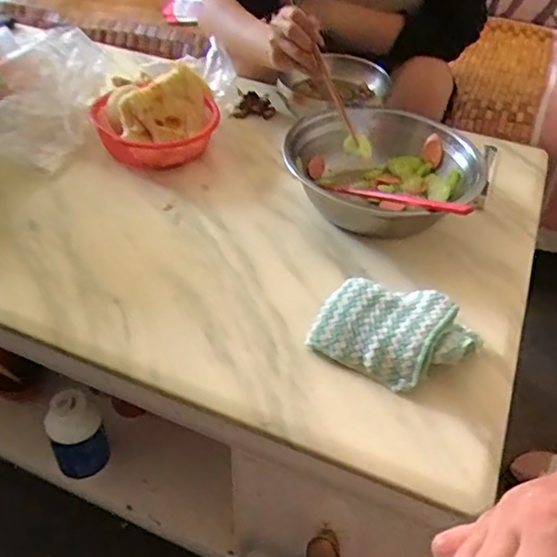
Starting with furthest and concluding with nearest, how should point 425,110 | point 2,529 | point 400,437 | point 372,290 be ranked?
point 425,110
point 2,529
point 372,290
point 400,437

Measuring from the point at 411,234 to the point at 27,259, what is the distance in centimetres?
44.7

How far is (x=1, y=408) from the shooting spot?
2.902 feet

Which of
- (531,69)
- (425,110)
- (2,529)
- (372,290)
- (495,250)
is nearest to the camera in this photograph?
(372,290)

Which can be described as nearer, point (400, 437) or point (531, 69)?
point (400, 437)

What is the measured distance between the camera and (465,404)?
0.54 metres

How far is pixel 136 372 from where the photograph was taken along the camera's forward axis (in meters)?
0.55

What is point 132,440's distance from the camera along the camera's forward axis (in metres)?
0.80

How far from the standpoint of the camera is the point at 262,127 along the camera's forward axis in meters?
0.89

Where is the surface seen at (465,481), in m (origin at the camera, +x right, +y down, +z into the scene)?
(0.155, 0.169, 0.479)

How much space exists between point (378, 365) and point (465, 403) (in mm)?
87

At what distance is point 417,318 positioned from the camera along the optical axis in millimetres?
546

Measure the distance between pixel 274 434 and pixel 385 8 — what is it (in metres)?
0.82

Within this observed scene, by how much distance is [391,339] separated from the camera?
53.9 cm

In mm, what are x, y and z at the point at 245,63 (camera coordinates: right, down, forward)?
(-54, -350, 940)

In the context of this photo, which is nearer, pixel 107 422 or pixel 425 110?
pixel 107 422

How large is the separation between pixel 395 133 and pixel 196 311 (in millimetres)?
371

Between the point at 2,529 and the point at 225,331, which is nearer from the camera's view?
the point at 225,331

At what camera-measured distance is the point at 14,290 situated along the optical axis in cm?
61.0

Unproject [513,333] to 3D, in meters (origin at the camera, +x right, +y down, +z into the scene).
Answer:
(0.247, 0.058, 0.605)

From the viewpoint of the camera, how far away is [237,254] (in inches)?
26.34

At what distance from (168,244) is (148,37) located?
2.953 feet

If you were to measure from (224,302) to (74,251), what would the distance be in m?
0.19
